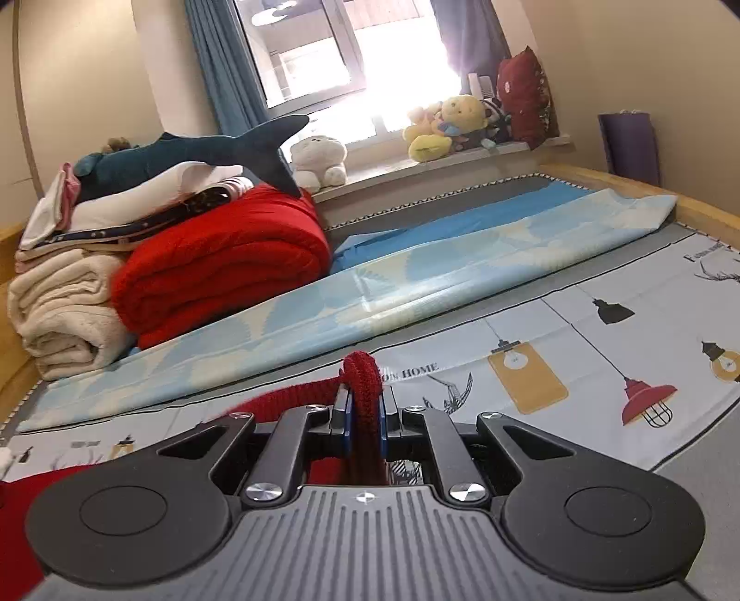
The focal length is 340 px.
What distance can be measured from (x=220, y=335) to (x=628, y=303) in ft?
2.437

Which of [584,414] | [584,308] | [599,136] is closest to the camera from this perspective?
[584,414]

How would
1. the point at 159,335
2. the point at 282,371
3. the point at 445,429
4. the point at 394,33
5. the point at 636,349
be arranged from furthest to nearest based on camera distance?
the point at 394,33 → the point at 159,335 → the point at 282,371 → the point at 636,349 → the point at 445,429

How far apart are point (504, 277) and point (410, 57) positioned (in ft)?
5.780

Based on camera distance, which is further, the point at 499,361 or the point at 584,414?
the point at 499,361

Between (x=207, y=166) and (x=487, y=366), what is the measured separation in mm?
841

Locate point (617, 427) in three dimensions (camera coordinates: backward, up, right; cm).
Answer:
(-24.4, -10.8, 23.1)

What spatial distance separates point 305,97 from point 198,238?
59.52 inches

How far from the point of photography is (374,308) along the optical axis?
1.917 feet

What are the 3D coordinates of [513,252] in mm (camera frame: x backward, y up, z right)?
(-622, 112, 283)

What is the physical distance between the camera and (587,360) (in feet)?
1.082

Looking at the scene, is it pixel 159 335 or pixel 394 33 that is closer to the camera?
pixel 159 335

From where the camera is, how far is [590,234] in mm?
569

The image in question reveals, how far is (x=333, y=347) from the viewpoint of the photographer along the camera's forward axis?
0.525 meters

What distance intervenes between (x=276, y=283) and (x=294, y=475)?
721mm

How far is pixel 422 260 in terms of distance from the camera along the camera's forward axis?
694mm

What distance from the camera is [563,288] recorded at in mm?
468

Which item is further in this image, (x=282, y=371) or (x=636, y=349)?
(x=282, y=371)

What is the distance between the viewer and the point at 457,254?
678mm

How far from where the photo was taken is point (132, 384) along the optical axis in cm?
63.5

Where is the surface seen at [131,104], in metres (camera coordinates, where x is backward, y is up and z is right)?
(-0.921, 0.789, -0.902)

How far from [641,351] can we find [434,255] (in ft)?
1.513

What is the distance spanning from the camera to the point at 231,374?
0.533 metres
